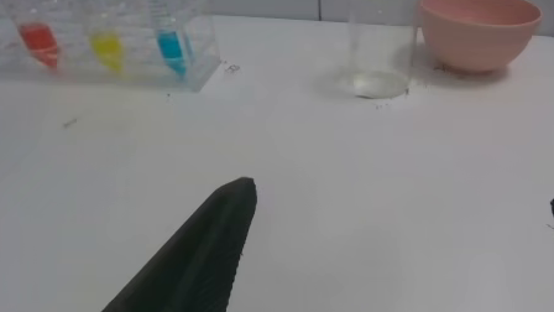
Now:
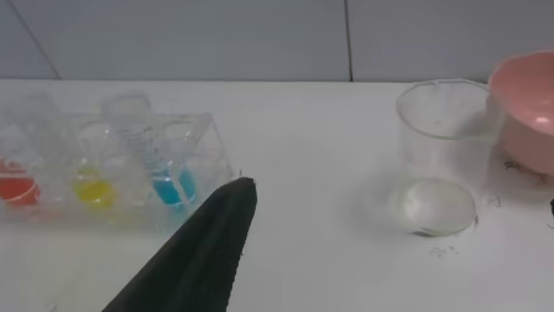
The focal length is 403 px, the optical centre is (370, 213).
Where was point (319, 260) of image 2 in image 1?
[284, 104]
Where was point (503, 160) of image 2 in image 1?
[432, 66]
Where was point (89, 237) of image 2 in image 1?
[100, 84]
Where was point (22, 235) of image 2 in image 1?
[43, 81]
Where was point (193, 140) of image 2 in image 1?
[193, 9]
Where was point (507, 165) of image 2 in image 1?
[435, 68]
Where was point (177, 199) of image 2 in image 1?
[177, 54]
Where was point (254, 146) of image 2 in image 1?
[237, 47]
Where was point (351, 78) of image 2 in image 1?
[321, 16]
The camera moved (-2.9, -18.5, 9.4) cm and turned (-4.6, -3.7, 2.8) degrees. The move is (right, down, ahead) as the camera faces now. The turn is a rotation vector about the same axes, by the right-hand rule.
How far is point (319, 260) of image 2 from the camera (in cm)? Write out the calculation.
Match in image 1: (284, 104)
Lens distortion: small
Without the rotation = (284, 104) rotated by (4.6, 3.7, -2.8) degrees = (303, 74)
Parallax in y = 74 - 260 = -186 px
Pixels from centre = 74 - 213 = -139 px
Depth = (focal length * move down - pixels from centre * move ahead) / parallax = (403 * (-18.5) - (-139) * 9.4) / (-186) = (-7455.5 - (-1306.6)) / (-186) = -6148.9 / (-186) = 33.1 cm
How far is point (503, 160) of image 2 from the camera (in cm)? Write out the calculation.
Match in image 1: (432, 66)
Lens distortion: small
Without the rotation = (432, 66) rotated by (4.6, 3.7, -2.8) degrees = (453, 22)
Parallax in y = 22 - 160 = -138 px
Pixels from centre = 22 - 213 = -191 px
Depth = (focal length * move down - pixels from centre * move ahead) / parallax = (403 * (-18.5) - (-191) * 9.4) / (-138) = (-7455.5 - (-1795.4)) / (-138) = -5660.1 / (-138) = 41.0 cm
